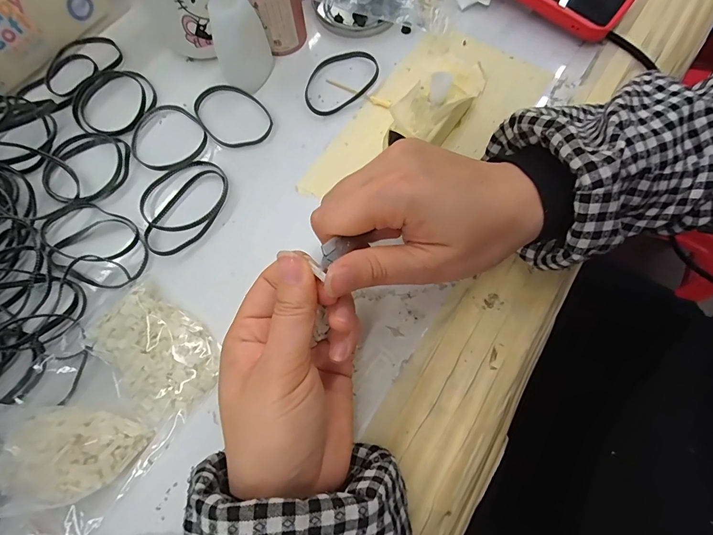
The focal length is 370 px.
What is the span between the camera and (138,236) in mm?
265

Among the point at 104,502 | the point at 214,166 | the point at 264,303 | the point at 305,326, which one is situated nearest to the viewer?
the point at 305,326

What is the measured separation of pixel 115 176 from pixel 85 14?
161 millimetres

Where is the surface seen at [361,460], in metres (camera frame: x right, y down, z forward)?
(0.003, 0.107, 0.207)

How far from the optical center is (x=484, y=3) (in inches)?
12.85

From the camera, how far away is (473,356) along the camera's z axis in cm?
23.6

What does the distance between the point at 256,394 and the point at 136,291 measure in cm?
13.6

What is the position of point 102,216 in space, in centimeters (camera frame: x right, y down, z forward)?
(-18.5, -3.7, 27.2)

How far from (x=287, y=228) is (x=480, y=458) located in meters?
0.194

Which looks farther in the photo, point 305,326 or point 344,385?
point 344,385

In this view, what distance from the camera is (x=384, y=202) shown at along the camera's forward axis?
175 mm

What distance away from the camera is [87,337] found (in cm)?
23.7

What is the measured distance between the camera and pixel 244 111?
302mm

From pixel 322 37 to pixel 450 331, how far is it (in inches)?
10.75

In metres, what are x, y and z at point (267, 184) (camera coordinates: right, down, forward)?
(-0.067, -0.063, 0.280)

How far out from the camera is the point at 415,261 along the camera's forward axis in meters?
0.183

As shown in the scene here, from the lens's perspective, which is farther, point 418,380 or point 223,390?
point 418,380

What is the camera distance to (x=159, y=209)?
0.889 ft

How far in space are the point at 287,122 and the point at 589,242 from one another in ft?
0.749

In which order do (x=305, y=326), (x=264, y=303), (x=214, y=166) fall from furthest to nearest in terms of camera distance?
(x=214, y=166), (x=264, y=303), (x=305, y=326)

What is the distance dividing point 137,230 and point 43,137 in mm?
122

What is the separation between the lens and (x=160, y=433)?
229mm

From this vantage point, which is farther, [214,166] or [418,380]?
[214,166]
